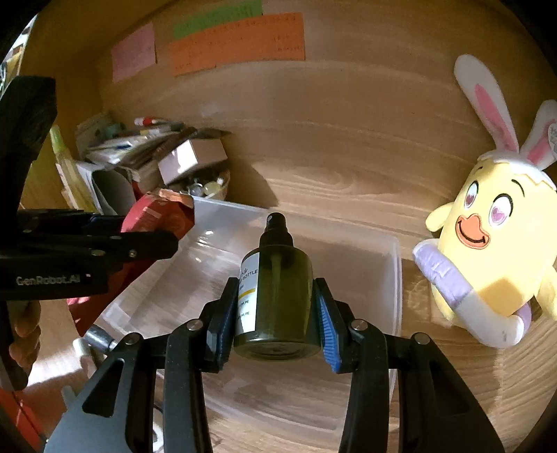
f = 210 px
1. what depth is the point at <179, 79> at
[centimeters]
It's about 24.1 centimeters away.
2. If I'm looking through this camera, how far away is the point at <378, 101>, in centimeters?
Roughly 18.3 centimeters from the viewpoint.
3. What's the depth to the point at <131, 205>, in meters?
0.270 meters, roughly.
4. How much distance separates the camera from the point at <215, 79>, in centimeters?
It's about 22.9 centimeters away.
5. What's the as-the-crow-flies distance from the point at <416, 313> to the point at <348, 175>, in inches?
Looks like 7.2 inches.
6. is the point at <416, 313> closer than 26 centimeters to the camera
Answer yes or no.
Yes.
